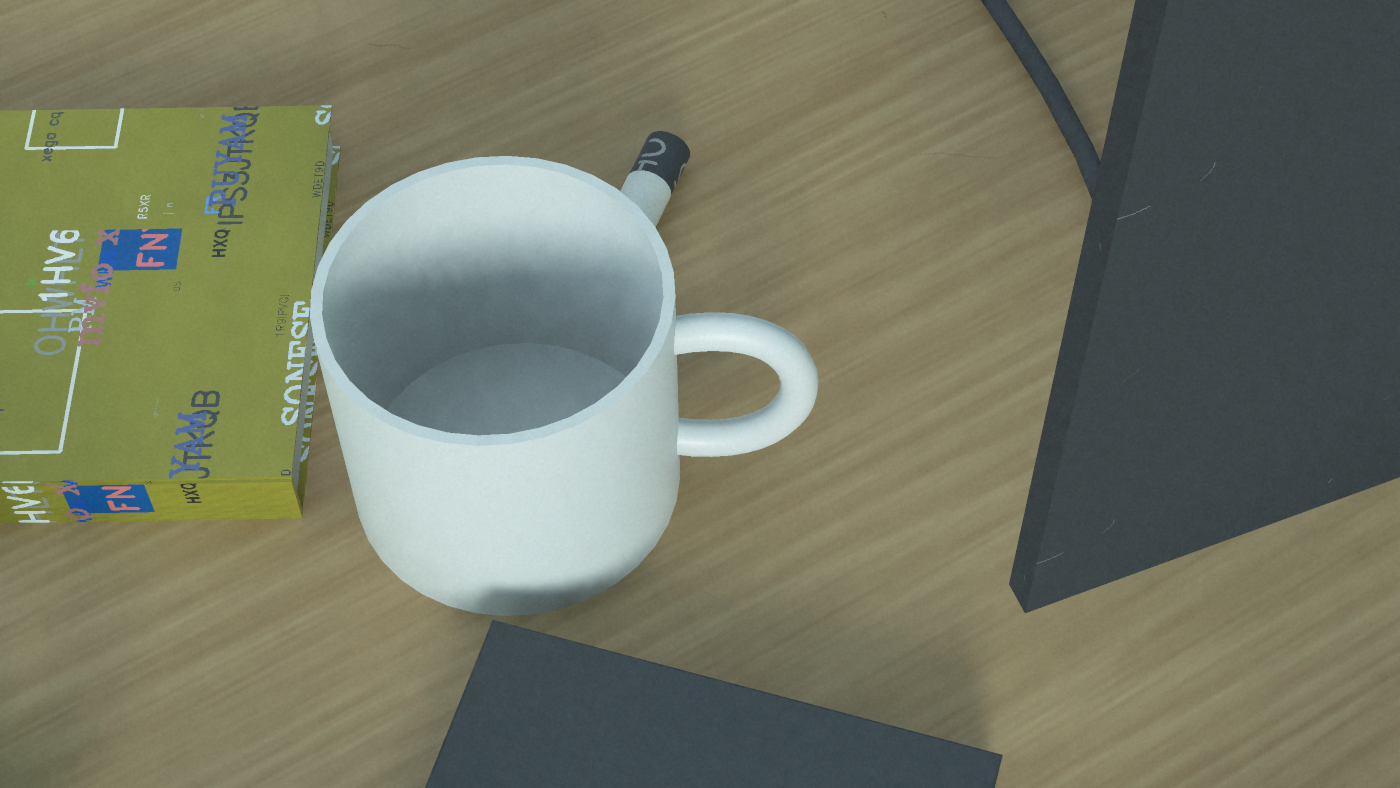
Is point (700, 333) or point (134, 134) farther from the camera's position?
point (134, 134)

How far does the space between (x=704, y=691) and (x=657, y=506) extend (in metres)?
0.06

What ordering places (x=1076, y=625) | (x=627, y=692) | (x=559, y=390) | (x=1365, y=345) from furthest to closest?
(x=559, y=390) > (x=1076, y=625) > (x=627, y=692) > (x=1365, y=345)

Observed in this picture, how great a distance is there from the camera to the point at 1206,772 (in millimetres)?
555

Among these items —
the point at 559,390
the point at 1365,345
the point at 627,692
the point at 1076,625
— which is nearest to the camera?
the point at 1365,345

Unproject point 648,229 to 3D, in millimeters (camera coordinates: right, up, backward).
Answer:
(-13, 42, -553)

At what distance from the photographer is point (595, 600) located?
0.58 metres

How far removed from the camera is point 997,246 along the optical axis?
0.65 m

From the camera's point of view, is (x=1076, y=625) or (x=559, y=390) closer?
(x=1076, y=625)

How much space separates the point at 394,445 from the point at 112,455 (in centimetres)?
10.6

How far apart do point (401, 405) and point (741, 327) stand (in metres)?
0.12

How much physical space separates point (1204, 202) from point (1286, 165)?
1.6 centimetres

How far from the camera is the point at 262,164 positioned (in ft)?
2.13

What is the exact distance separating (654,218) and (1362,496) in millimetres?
217

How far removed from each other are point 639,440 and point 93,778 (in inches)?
6.46

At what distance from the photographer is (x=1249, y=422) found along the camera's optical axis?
17.78 inches

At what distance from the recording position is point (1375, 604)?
583mm

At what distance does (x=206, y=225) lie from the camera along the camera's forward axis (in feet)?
2.08

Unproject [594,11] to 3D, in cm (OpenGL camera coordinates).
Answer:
(-3.4, 12.4, -71.1)

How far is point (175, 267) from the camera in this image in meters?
0.63

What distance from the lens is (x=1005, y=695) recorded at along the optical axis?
0.57 m

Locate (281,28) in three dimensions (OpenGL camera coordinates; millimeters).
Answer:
(-135, 118, -707)

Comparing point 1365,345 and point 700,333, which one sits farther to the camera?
point 700,333
